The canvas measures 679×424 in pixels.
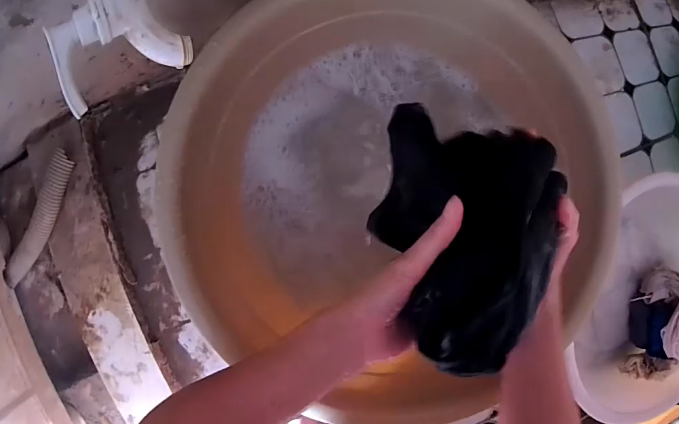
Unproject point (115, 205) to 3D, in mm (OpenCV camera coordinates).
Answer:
(-300, -8, 495)

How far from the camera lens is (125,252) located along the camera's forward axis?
0.496 meters

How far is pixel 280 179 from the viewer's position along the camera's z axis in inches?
18.36

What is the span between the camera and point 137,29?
183 millimetres

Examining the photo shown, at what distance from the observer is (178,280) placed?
0.341 m

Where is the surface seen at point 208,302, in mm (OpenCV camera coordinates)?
(-119, 80, 354)

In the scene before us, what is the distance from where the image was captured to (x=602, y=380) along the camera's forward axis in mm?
511

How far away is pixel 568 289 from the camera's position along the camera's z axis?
378 mm

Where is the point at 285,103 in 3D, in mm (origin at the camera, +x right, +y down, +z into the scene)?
(-63, -121, 458)

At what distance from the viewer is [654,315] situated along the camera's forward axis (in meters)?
0.484

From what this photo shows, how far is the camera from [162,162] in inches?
13.18

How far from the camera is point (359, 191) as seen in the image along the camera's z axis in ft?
1.451

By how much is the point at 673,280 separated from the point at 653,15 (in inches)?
18.92
